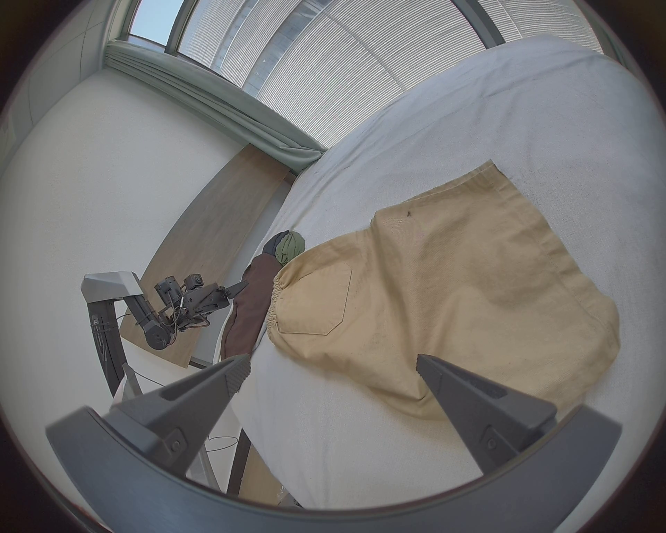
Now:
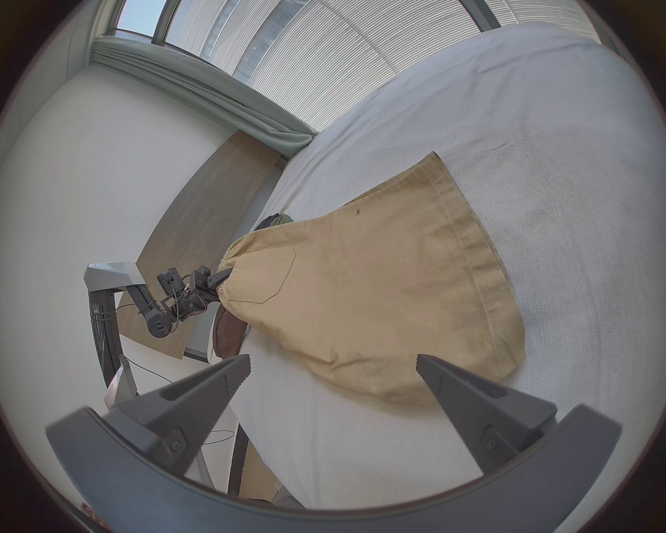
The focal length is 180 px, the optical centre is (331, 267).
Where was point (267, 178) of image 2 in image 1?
[276, 192]
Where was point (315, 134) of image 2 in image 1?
[324, 151]
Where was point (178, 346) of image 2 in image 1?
[183, 355]
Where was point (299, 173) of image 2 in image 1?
[308, 189]
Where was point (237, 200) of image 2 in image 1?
[247, 213]
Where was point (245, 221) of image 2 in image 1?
[254, 234]
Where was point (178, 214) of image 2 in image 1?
[188, 225]
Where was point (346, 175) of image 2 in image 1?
[357, 197]
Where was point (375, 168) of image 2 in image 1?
[386, 193]
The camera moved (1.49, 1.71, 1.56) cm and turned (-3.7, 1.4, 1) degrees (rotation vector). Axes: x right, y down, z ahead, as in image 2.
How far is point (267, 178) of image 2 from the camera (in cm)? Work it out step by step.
In image 1: (276, 192)
Lens distortion: too large to triangulate
Estimated depth ≈ 115.9 cm
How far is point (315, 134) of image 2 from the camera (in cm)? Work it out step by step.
In image 1: (324, 151)
Lens distortion: too large to triangulate
Estimated depth ≈ 108.4 cm
